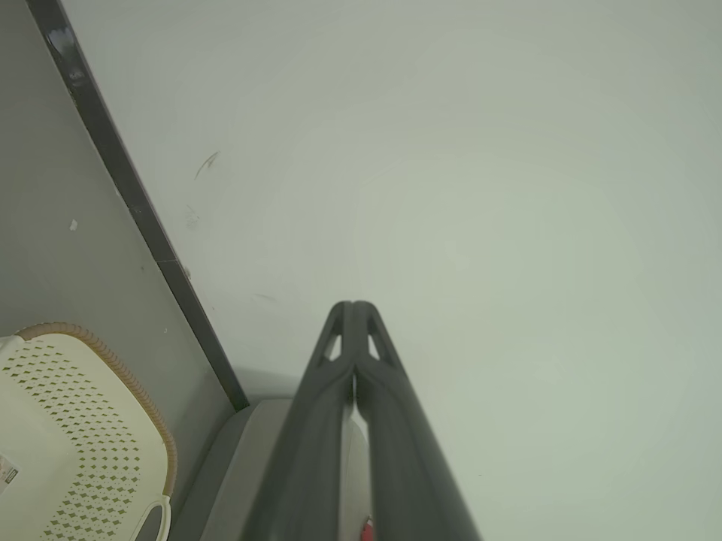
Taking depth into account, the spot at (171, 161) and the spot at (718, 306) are 846 mm apart.
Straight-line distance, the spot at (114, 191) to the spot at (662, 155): 801 mm.
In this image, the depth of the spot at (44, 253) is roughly 487 mm.
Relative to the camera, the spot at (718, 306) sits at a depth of 515 mm.
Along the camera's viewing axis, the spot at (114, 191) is 603 mm out.
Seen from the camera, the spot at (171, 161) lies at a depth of 563 mm.
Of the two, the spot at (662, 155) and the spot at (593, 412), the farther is the spot at (593, 412).
